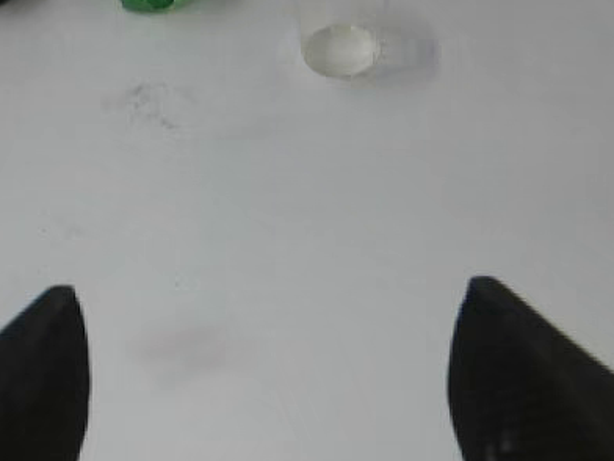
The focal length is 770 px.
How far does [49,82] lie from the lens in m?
0.513

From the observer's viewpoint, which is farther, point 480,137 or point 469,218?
point 480,137

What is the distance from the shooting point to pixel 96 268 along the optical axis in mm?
419

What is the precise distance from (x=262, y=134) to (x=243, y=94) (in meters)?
0.039

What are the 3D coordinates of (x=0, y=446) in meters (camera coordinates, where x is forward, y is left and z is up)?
(0.085, 0.033, -0.023)

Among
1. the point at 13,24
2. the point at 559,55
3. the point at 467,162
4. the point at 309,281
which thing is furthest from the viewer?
the point at 13,24

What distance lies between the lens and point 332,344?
386 millimetres

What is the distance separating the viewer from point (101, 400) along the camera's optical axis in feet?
1.228

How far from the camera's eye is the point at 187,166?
0.460 m

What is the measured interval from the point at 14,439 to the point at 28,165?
40.9 cm

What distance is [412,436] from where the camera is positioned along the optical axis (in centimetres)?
35.7

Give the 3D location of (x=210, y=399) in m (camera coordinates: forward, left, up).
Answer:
(0.372, 0.046, -0.080)

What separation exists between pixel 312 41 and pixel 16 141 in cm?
19.9

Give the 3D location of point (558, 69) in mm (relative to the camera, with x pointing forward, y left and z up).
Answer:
(493, -160, 103)

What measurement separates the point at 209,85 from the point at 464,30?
17.7 cm

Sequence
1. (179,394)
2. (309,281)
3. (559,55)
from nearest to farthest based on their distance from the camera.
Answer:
(179,394)
(309,281)
(559,55)

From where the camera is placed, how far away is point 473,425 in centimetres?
11.5

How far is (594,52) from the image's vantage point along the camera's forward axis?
1.642 ft

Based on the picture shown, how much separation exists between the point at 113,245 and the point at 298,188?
0.110m

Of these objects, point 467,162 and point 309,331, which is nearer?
point 309,331

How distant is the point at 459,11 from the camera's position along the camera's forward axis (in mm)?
533

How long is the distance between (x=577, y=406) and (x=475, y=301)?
29 mm

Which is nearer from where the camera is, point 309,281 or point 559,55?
point 309,281
